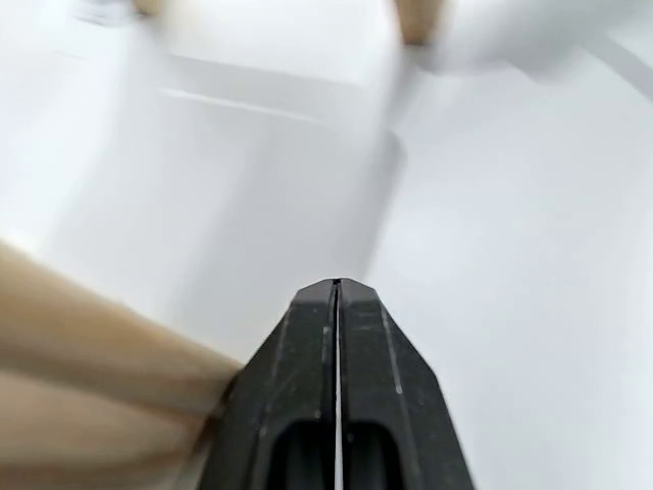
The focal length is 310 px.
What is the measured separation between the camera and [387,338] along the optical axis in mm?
63

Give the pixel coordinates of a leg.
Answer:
(81, 347)

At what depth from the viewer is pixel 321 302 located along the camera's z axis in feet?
0.24

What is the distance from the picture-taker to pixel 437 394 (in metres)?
0.06

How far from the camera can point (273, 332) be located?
0.07 meters

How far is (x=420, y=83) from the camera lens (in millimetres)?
141
